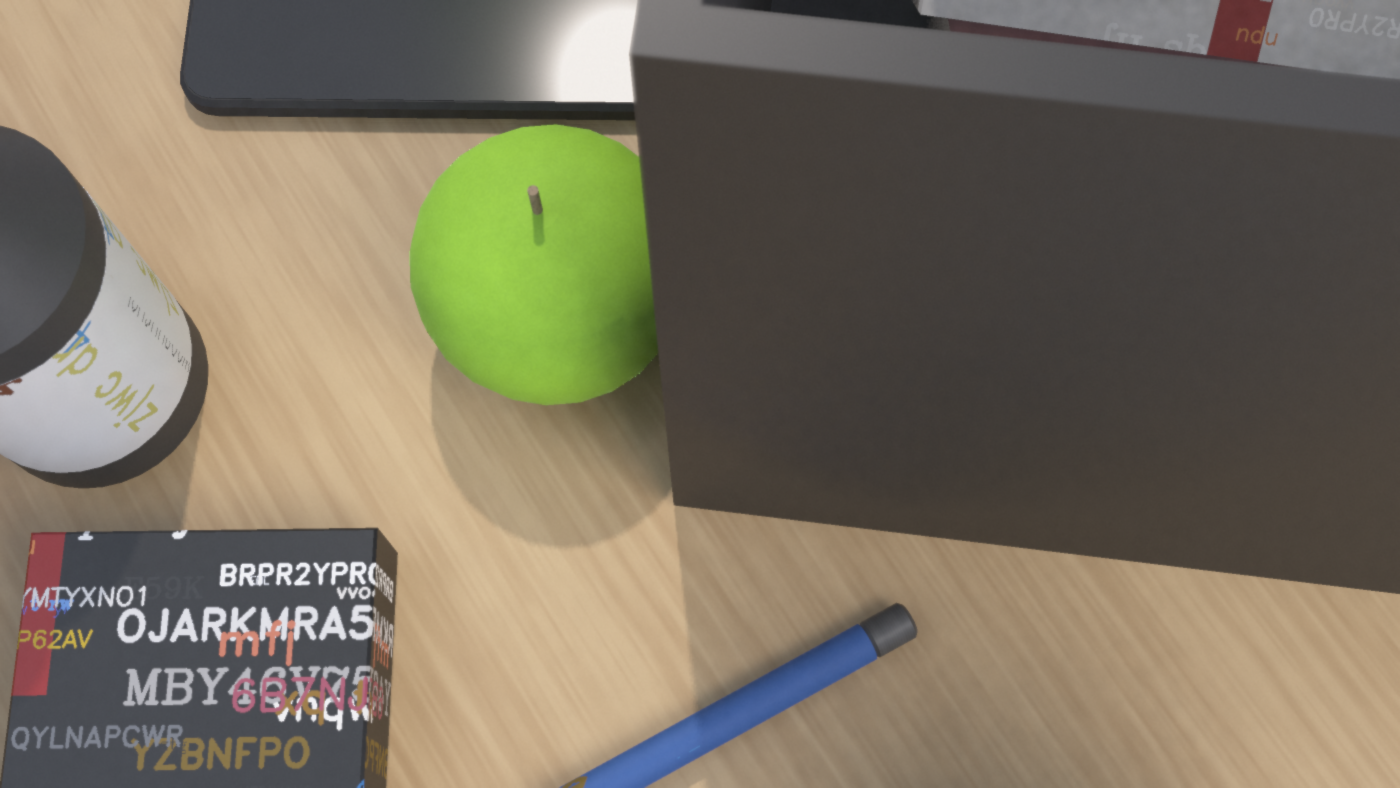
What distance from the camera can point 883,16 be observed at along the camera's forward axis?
0.458 metres

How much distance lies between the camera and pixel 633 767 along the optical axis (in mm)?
386

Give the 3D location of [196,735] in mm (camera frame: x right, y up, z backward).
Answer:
(-115, -78, -372)

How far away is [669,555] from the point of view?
413 millimetres

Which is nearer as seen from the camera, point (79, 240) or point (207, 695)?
point (79, 240)

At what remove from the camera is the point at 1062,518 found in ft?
1.250

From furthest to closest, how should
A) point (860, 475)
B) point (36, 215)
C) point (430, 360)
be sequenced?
point (430, 360), point (860, 475), point (36, 215)

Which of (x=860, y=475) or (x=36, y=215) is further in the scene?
(x=860, y=475)

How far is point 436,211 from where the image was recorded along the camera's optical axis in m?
0.384

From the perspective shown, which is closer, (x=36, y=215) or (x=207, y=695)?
(x=36, y=215)

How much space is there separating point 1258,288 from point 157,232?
0.304m

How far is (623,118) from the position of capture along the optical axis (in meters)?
0.450

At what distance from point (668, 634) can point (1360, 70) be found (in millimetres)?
217

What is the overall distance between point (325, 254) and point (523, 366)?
0.294ft

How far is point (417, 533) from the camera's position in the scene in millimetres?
415

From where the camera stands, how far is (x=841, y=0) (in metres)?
0.459

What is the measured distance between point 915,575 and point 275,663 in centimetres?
15.7

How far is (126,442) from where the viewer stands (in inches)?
15.80

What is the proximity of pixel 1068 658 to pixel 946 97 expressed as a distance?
229mm

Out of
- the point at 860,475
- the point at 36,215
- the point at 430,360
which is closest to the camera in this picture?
the point at 36,215

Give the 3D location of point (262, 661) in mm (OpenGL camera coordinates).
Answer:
(-101, -62, -377)

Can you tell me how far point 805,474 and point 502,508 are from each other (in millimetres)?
87

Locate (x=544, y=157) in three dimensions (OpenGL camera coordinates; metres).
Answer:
(-0.036, 0.055, -0.381)
